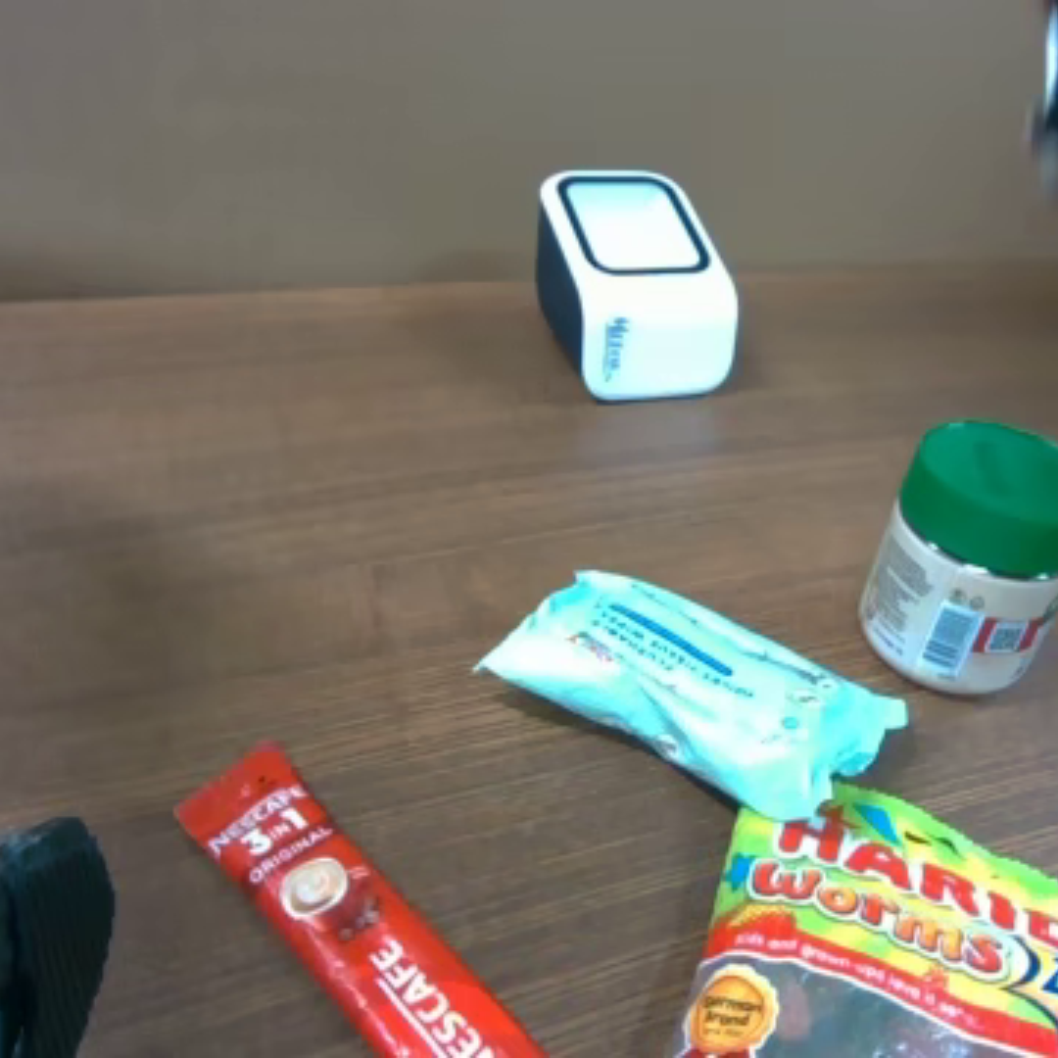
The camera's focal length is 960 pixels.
What is the real-world size of the light blue packet at 639,659 at its longest?
12.0 centimeters
Estimate how far from the lens the light blue packet at 639,659 is.
32.2 centimeters
Give me the depth of the red sachet at 392,971.
24.2 centimeters
